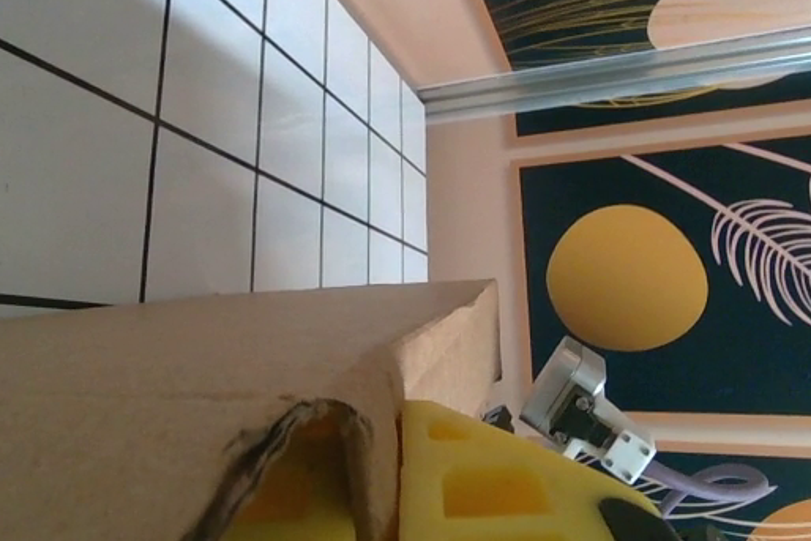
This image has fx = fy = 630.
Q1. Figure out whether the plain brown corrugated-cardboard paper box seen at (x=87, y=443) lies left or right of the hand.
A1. left

